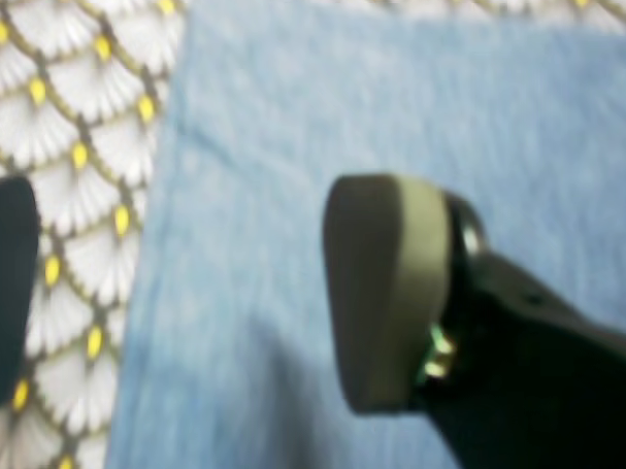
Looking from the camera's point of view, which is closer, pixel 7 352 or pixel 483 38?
pixel 7 352

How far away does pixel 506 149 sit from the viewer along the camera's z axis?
194 millimetres

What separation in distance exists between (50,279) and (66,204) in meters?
0.026

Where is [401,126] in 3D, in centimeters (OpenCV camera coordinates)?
(2.7, -3.5, 19.3)

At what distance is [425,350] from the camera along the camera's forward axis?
3.41 inches

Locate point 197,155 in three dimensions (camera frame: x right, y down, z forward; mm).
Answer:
(-39, -27, 184)

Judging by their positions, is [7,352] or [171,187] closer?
[7,352]

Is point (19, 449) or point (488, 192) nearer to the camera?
point (19, 449)

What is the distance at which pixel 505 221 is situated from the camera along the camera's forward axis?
0.618 ft

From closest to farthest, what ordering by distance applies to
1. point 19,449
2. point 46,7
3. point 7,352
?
point 7,352 → point 19,449 → point 46,7

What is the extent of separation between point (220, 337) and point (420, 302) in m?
0.100

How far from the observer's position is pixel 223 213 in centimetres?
18.0

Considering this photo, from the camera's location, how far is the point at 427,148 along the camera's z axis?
192mm

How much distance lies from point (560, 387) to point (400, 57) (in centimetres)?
15.0

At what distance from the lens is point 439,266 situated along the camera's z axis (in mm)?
83

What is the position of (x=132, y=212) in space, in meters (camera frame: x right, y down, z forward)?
(-0.059, -0.007, 0.177)

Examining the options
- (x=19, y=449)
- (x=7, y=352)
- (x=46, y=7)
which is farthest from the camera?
(x=46, y=7)

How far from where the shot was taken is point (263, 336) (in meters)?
0.174

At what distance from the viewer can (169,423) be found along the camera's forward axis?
6.45 inches

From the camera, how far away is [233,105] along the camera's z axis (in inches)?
7.47

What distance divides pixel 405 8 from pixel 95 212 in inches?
4.98

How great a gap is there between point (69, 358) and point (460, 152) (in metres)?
0.140

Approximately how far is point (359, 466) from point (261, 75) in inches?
5.04
